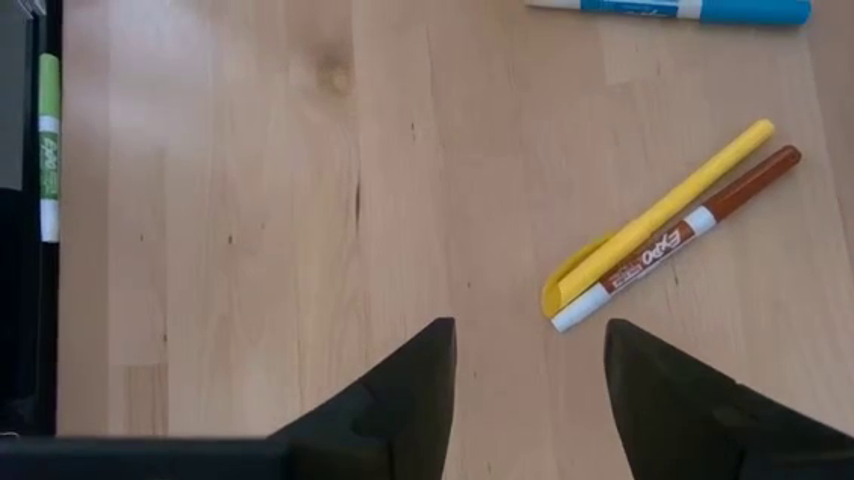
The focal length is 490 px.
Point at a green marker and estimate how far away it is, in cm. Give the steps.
Position in the image: (49, 127)
Edge pixels: (49, 55), (49, 242)
Size in the image = 242 − 55 = 187 px
Actual size ≈ 13.7 cm
Depth = focal length × actual size ÷ size in the image = 490 × 13.7 ÷ 187 = 35.9 cm
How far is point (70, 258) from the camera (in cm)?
33.0
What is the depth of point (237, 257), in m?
0.297
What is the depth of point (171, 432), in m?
0.295
